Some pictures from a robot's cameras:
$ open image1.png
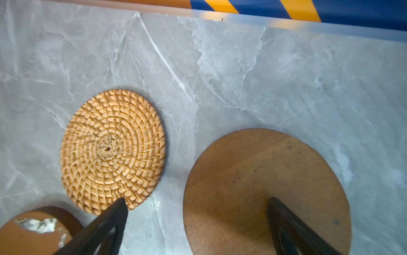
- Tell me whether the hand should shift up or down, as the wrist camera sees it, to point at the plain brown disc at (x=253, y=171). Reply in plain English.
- Camera frame says up.
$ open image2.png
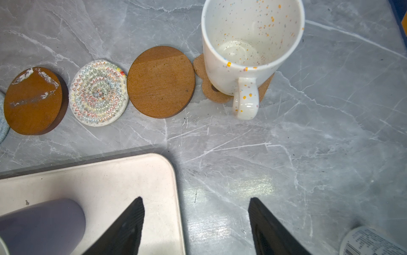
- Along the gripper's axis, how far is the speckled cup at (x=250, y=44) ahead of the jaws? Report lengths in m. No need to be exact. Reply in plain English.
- About 0.17 m along the axis.
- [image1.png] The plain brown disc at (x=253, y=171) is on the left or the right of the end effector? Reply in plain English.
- From what I can see, right.
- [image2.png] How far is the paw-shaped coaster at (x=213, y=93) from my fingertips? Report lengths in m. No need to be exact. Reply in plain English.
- Approximately 0.16 m.
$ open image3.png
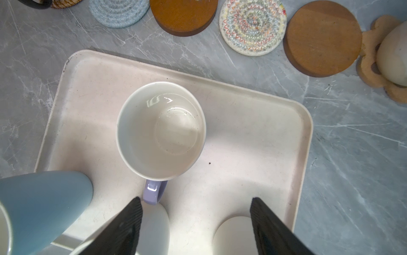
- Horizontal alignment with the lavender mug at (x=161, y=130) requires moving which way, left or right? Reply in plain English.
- Left, I think.
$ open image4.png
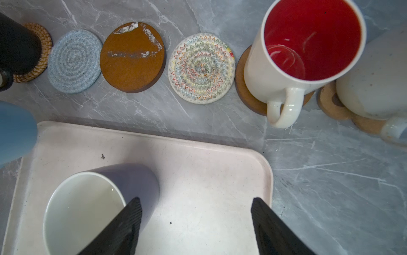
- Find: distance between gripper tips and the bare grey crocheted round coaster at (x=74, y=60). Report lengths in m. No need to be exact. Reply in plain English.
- 0.30 m away.
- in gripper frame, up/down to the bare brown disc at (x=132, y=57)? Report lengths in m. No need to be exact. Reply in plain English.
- 0.07 m up in the wrist view.
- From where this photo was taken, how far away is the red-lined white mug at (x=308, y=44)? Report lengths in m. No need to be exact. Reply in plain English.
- It's about 0.17 m away.
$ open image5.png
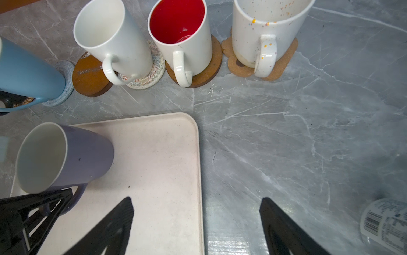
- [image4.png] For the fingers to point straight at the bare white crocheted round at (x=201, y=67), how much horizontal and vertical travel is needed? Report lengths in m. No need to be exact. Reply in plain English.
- Roughly 0.01 m to the right and 0.06 m up.
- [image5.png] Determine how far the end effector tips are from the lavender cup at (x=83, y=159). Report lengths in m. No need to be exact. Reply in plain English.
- Approximately 0.19 m.
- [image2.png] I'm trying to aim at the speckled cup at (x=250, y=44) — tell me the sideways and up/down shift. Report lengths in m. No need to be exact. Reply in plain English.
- Roughly 0.08 m to the right and 0.09 m up.
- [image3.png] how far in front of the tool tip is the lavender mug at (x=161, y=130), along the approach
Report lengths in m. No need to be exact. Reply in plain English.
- I'd say 0.13 m.
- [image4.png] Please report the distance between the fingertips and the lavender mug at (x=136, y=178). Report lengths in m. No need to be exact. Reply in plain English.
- Something like 0.10 m.
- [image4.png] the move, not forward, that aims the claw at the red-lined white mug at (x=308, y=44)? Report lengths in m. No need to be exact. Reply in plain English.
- 0.14 m to the right and 0.09 m up should do it.
